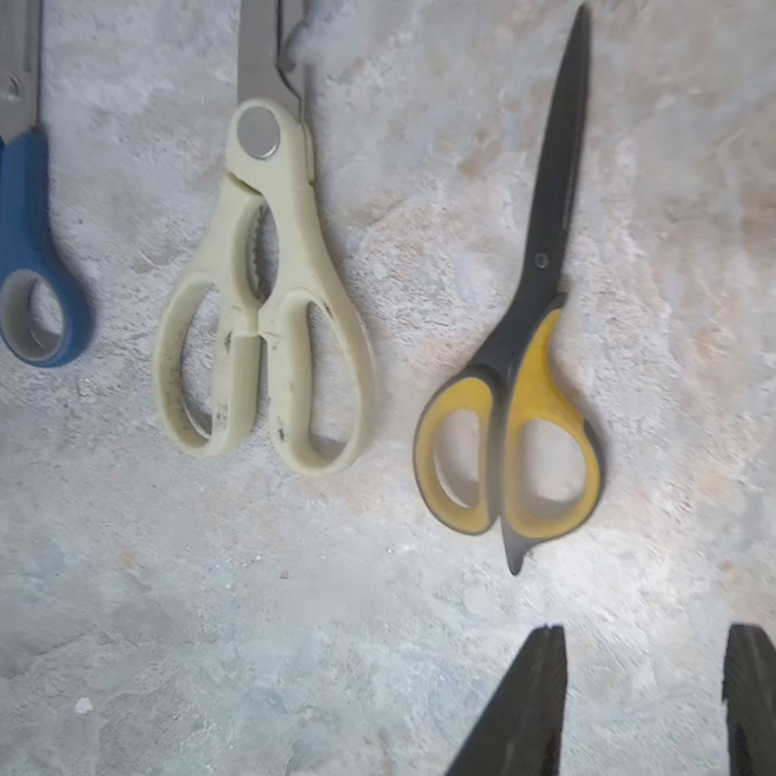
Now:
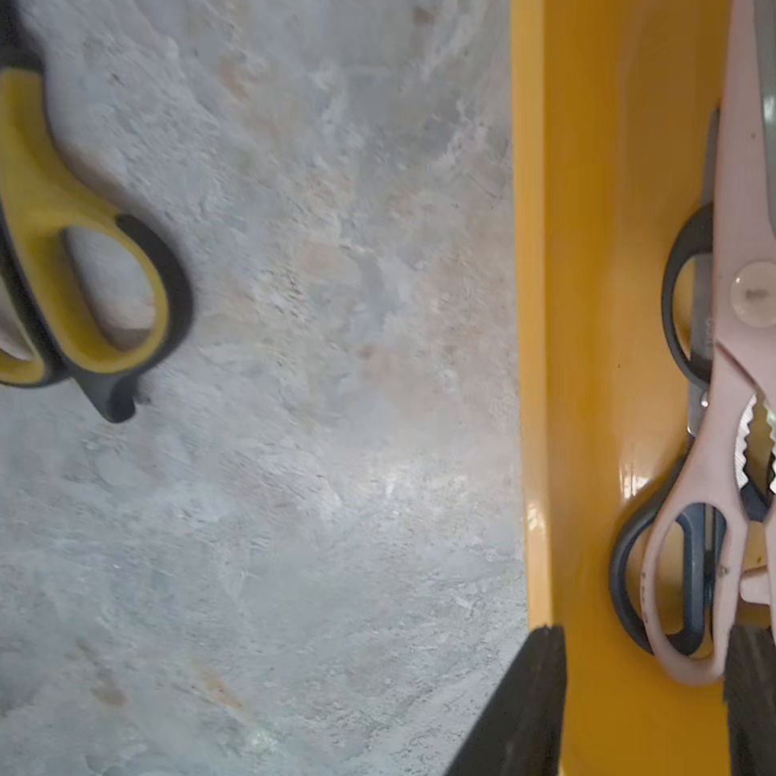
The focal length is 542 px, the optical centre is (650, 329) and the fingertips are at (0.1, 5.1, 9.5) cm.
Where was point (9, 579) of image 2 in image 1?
[349, 663]
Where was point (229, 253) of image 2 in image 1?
[646, 462]
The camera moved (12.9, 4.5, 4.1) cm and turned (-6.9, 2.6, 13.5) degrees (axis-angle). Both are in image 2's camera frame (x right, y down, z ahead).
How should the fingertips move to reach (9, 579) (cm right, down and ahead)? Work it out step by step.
Same point in image 1: (349, 663)
Lens distortion: small
Without the rotation = (349, 663) rotated by (6.9, -2.6, -13.5) degrees = (415, 644)
Parallax in x = 415 - 9 = 406 px
Pixels from centre = 415 - 650 = -235 px
Depth = (focal length * move right - pixels from centre * move ahead) / parallax = (542 * 12.9 - (-235) * 4.1) / 406 = (6991.8 - (-963.5)) / 406 = 7955.3 / 406 = 19.6 cm
Right of the camera ~ -23.3 cm
Down from the camera ~ 8.4 cm
From the fingertips = (right, down, depth) - fingertips = (-23.3, 8.4, 19.6) - (0.1, 5.1, 9.5) = (-23.4, 3.3, 10.1) cm
Between the fingers? no
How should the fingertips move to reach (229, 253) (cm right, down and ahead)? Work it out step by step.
Same point in image 1: (646, 462)
Lens distortion: small
Without the rotation = (646, 462) rotated by (6.9, -2.6, -13.5) degrees = (645, 395)
Parallax in x = 645 - 229 = 416 px
Pixels from centre = 645 - 650 = -5 px
Depth = (focal length * move right - pixels from centre * move ahead) / parallax = (542 * 12.9 - (-5) * 4.1) / 416 = (6991.8 - (-20.5)) / 416 = 7012.3 / 416 = 16.9 cm
Right of the camera ~ -13.1 cm
Down from the camera ~ -2.2 cm
From the fingertips = (right, down, depth) - fingertips = (-13.1, -2.2, 16.9) - (0.1, 5.1, 9.5) = (-13.2, -7.3, 7.4) cm
Between the fingers? no
